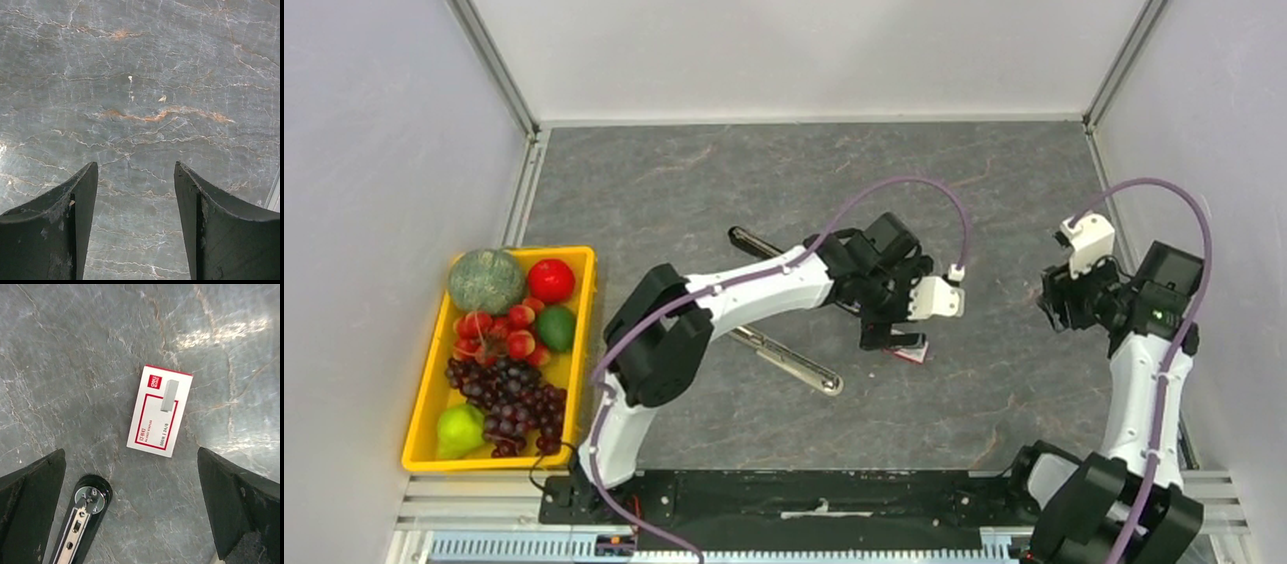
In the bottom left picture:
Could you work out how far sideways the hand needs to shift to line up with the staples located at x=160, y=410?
right 24 mm

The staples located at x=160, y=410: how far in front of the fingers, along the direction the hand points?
about 47 mm

